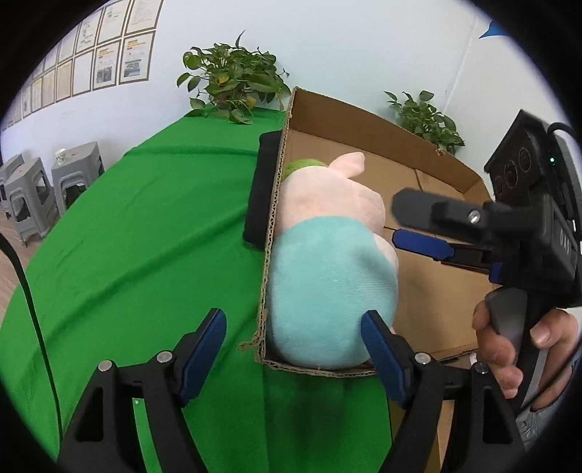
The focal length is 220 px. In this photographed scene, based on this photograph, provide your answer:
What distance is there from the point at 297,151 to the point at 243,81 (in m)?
0.608

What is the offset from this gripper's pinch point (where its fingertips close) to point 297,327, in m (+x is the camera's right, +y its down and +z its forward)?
(0.003, 0.011, 0.001)

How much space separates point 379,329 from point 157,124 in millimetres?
1372

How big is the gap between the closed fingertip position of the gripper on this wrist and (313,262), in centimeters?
3.3

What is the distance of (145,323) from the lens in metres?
0.174

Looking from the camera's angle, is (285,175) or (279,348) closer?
(279,348)

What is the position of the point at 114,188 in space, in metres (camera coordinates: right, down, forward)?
(-0.306, -0.112, 0.286)

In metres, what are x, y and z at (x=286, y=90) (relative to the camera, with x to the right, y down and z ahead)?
(-0.031, -0.787, 0.884)

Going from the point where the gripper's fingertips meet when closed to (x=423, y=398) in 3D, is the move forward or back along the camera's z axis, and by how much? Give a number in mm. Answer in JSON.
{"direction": "back", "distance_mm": 78}

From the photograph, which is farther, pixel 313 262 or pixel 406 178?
pixel 406 178

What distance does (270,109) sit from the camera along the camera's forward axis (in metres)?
0.919

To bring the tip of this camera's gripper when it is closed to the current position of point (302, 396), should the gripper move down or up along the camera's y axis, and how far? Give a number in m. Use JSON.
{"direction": "down", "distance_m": 0.092}

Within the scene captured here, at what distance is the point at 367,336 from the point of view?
0.365ft

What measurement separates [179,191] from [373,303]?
1.049 ft

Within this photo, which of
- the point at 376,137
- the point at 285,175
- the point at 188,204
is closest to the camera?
the point at 285,175

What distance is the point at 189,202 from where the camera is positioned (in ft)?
0.981

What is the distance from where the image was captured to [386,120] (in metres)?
0.310

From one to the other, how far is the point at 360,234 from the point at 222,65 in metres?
0.926

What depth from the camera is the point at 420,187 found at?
1.187ft

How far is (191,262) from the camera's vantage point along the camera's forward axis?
0.232 metres

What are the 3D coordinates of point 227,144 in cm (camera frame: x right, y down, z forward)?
(-15.1, -25.3, 46.6)

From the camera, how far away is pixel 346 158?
197 millimetres

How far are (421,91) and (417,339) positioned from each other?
1.287 meters

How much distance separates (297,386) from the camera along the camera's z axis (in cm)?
17.5

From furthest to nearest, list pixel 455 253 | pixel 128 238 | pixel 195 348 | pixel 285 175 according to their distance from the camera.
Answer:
pixel 128 238
pixel 285 175
pixel 455 253
pixel 195 348

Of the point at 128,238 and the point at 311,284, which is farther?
the point at 128,238

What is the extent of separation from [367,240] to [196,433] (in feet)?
0.664
